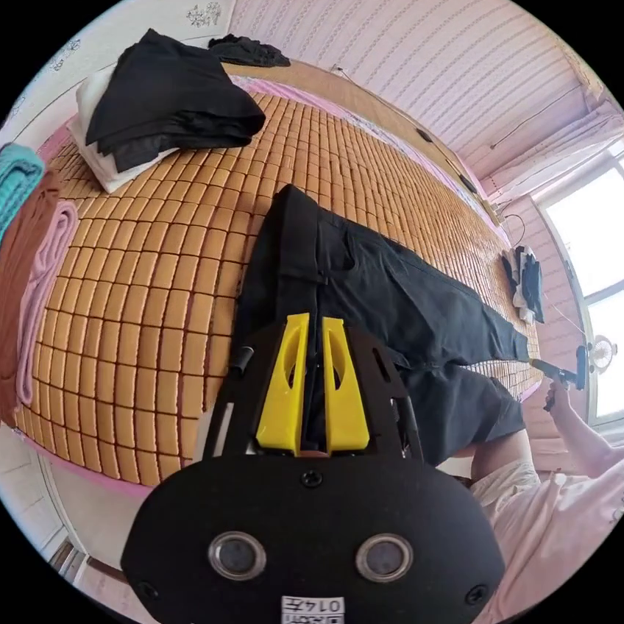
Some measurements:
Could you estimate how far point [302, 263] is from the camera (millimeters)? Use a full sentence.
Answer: Point [302, 263] is at a depth of 224 millimetres.
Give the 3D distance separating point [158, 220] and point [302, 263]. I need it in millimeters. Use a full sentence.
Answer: The direct distance between point [158, 220] and point [302, 263] works out to 180 millimetres.
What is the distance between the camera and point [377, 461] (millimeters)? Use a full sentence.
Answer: The distance from the camera to point [377, 461] comes out to 48 millimetres.
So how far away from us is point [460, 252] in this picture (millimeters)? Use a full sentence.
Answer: Along the camera's viewing axis, point [460, 252] is 482 millimetres out.
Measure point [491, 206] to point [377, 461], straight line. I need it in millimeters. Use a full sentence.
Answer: Measured point to point, point [491, 206] and point [377, 461] are 1557 millimetres apart.
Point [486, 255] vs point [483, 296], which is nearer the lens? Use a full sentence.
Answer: Of point [486, 255] and point [483, 296], the lower depth value goes to point [483, 296].
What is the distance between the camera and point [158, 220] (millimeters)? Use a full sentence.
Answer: Point [158, 220] is at a depth of 190 millimetres.
